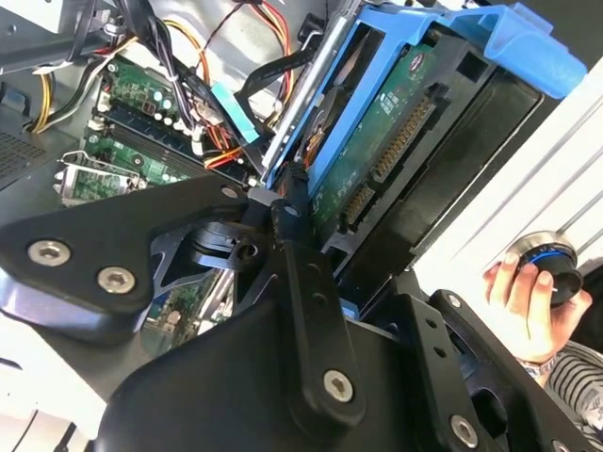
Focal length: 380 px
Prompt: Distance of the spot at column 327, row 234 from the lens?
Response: About 4.4 inches

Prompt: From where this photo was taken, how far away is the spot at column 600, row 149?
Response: About 14.2 inches

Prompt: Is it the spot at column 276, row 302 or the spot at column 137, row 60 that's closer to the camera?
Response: The spot at column 276, row 302

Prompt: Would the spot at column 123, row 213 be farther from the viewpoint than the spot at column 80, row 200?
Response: No

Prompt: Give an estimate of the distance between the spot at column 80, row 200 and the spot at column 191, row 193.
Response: About 12.8 inches

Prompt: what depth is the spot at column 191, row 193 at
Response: About 3.9 inches

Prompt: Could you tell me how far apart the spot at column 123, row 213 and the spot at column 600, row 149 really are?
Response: About 17.3 inches

